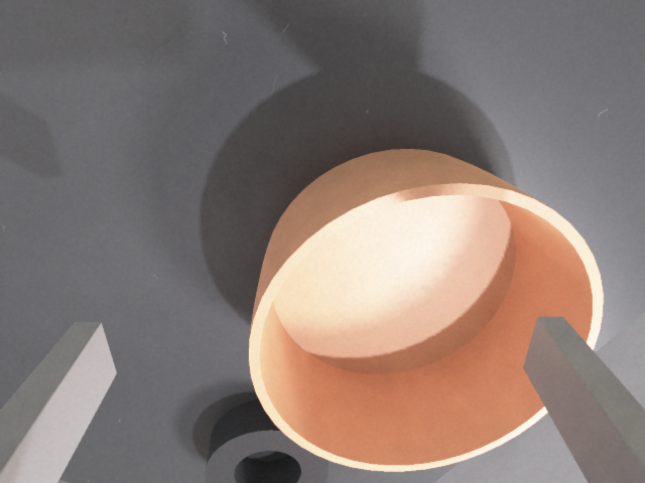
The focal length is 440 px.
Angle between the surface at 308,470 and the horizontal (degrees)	0°
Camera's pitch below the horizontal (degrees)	63°
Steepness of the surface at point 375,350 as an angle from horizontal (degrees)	0°
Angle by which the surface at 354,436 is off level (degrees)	88°
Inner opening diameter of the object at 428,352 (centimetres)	11 cm
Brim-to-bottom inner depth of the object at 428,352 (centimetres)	5 cm
